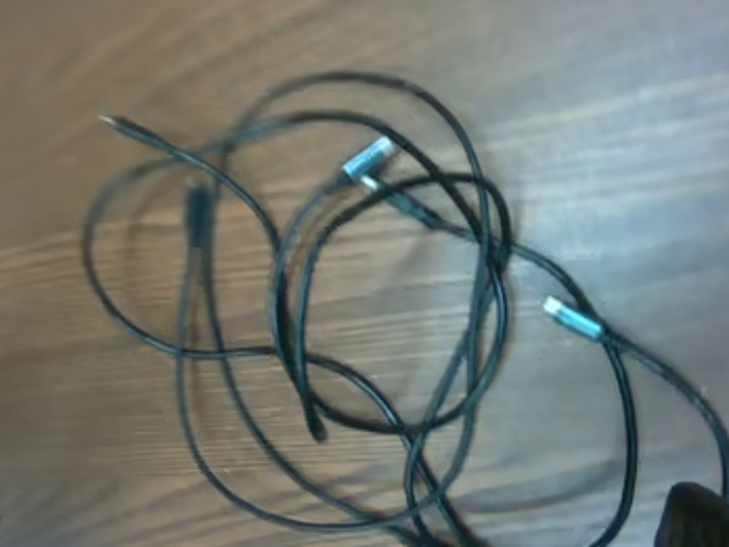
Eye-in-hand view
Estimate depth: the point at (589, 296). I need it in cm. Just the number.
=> 33
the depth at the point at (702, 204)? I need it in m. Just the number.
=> 0.32
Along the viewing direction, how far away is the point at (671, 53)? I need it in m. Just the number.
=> 0.32
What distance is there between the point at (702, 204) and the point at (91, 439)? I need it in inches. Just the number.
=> 15
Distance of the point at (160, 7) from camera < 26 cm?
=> no
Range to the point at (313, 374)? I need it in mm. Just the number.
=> 386
